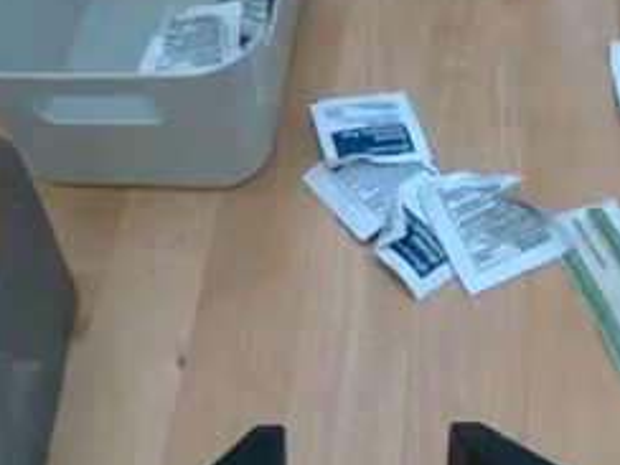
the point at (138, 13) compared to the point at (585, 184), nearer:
the point at (585, 184)
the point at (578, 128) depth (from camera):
0.393 m
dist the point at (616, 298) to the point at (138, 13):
0.298 m
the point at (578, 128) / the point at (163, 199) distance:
0.198 m
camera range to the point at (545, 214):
0.360 m
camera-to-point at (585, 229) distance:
0.358 m
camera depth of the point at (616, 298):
0.336 m
